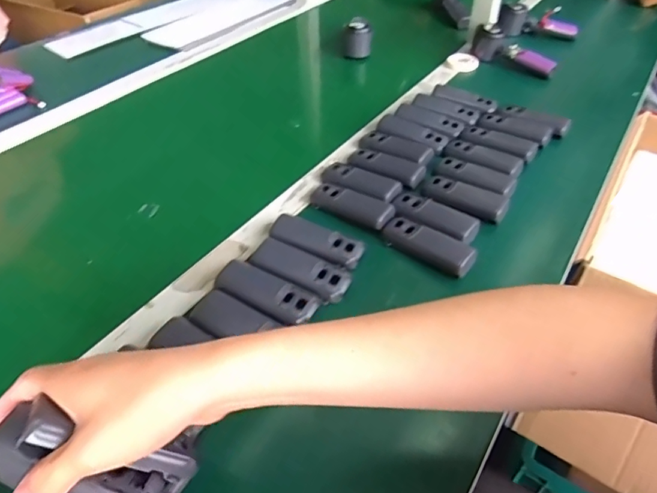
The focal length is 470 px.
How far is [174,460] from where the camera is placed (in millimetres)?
316

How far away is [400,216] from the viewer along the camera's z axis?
56.3 centimetres

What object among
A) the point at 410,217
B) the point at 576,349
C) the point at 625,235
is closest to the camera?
the point at 576,349

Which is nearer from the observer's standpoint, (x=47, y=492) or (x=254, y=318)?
(x=47, y=492)

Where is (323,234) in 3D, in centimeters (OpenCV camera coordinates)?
(-0.6, -1.4, 53.5)

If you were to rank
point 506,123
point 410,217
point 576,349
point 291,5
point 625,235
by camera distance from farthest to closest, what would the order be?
point 291,5 > point 625,235 > point 506,123 > point 410,217 > point 576,349

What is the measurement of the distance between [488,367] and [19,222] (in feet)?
3.94

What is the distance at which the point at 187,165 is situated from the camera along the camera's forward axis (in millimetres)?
851

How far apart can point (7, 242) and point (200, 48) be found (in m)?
0.66

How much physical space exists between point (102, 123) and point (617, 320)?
0.94 metres

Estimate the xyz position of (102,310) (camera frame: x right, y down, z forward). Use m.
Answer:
(-0.406, 0.113, 0.870)

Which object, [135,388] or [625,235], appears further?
[625,235]

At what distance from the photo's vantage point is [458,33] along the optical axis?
3.244 ft

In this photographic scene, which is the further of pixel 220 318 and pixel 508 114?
pixel 508 114

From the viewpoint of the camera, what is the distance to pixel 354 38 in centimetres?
87.4

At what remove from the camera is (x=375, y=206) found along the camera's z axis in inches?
22.31

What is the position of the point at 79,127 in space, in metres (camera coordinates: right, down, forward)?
(-0.493, -0.237, 0.934)

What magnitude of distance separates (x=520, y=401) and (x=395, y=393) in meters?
0.07

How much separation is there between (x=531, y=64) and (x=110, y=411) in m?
0.86

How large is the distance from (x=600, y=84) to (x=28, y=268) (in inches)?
51.36

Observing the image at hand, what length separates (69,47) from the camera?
93.2 cm

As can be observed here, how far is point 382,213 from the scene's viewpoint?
1.828 feet

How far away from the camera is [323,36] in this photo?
1189 millimetres
